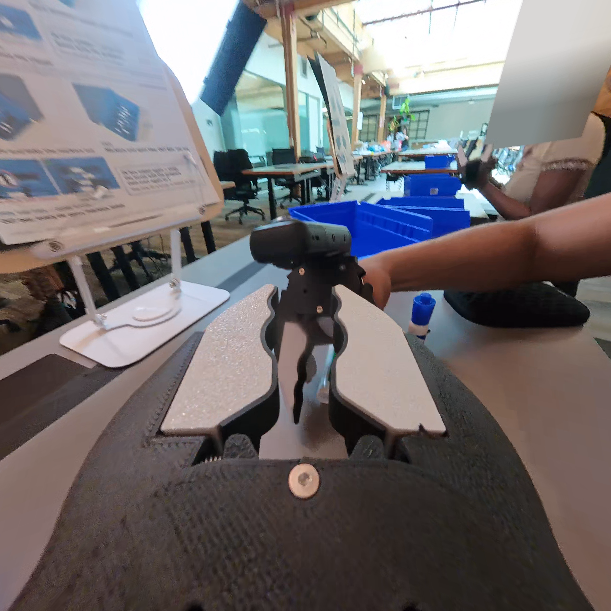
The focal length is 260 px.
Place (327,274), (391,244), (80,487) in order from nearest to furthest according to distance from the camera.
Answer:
(80,487), (327,274), (391,244)

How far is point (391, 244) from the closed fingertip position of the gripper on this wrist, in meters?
0.559

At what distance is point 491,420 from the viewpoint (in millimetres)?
65

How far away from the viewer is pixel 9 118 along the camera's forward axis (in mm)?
253

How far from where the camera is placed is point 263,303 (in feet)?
0.363

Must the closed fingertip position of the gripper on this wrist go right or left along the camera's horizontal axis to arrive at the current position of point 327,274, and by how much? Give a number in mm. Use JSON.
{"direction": "right", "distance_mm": 20}

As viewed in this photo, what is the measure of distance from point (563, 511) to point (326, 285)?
244 millimetres

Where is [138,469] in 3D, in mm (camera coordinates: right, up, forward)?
(-36, -35, 55)

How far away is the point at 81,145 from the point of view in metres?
0.298

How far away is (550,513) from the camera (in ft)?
0.618

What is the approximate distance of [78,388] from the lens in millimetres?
310

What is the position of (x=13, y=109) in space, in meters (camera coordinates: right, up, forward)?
(-0.292, 0.196, 0.256)

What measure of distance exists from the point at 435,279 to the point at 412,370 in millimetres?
272

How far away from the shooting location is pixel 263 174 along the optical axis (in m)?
3.272

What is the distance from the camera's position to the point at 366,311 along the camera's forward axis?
0.105m

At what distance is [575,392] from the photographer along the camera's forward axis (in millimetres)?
276

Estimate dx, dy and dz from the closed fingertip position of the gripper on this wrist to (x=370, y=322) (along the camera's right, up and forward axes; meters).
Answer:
(0.026, -0.015, -0.045)

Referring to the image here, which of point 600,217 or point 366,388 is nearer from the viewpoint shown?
point 366,388

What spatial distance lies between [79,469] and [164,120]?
1.458ft

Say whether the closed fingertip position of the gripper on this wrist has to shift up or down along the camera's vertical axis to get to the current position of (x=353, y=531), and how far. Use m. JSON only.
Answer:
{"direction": "down", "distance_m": 0.047}

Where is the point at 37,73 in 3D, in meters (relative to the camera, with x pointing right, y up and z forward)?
(-0.284, 0.246, 0.271)

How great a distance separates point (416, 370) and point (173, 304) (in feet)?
1.524

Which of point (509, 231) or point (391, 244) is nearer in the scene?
point (509, 231)

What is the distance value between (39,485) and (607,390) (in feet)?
1.828

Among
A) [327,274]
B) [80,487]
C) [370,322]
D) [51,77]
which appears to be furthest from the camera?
[51,77]

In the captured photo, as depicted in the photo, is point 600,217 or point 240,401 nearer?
point 240,401

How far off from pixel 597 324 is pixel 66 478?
7.991ft
